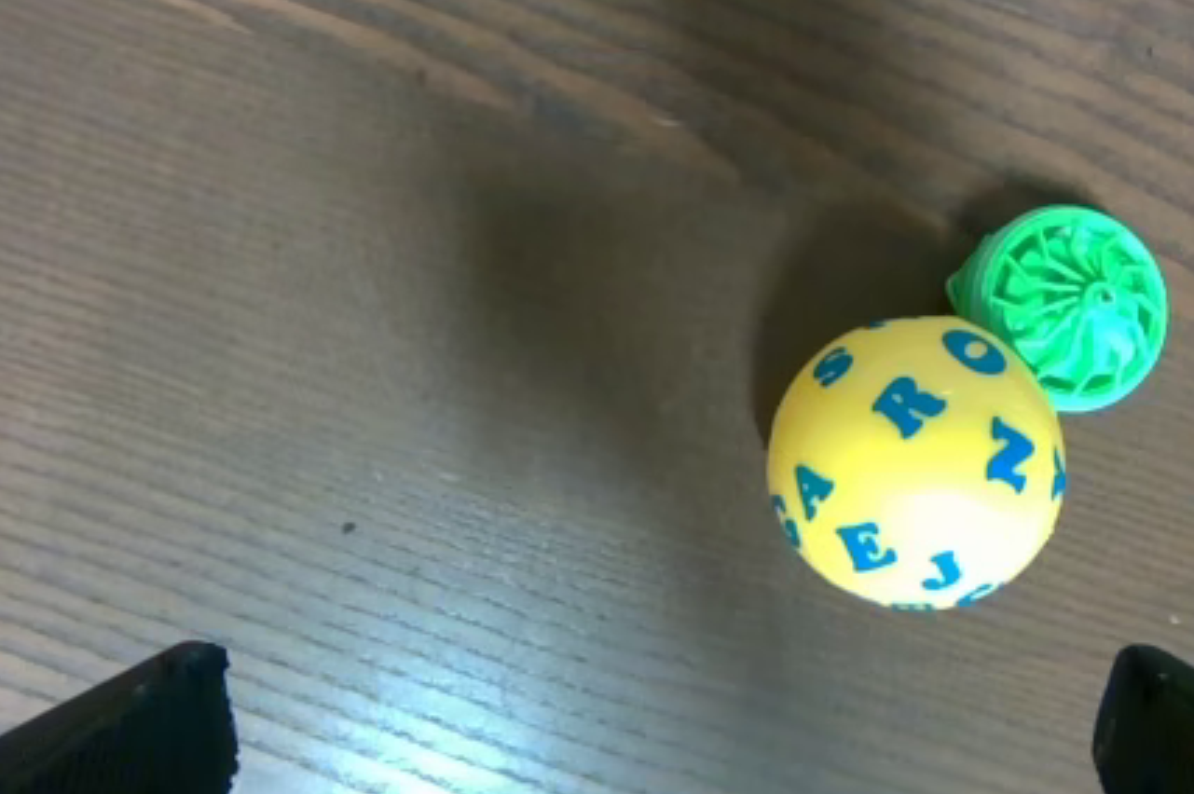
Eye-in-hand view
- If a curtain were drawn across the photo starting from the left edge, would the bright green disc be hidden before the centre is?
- no
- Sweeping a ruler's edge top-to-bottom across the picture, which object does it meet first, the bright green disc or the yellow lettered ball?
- the bright green disc
